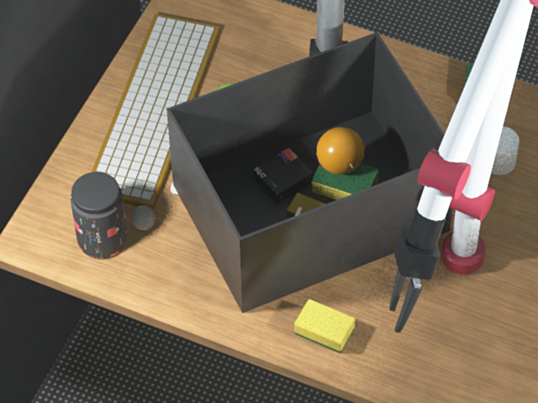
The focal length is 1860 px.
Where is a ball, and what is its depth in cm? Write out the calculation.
Location: (143, 217)
Edge pixels: (131, 217), (155, 217)
Apparent size = 155 - 131 = 24 px
True size ≈ 4.1 cm
Depth = focal length * true size / apparent size = 1860 * 4.1 / 24 = 317.7 cm
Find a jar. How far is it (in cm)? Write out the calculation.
Location: (98, 215)
Edge pixels: (73, 219), (124, 210)
Apparent size = sqrt((124 - 73)^2 + (219 - 210)^2) = 52 px
True size ≈ 8.7 cm
Depth = focal length * true size / apparent size = 1860 * 8.7 / 52 = 311.2 cm
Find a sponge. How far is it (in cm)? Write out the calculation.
Location: (324, 326)
Edge pixels: (299, 315), (349, 336)
Apparent size = sqrt((349 - 299)^2 + (336 - 315)^2) = 54 px
True size ≈ 9.1 cm
Depth = focal length * true size / apparent size = 1860 * 9.1 / 54 = 313.4 cm
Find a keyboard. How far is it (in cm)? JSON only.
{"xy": [146, 101], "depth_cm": 341.3}
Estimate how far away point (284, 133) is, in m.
3.34
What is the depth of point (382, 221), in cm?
313.0
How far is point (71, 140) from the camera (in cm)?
338.2
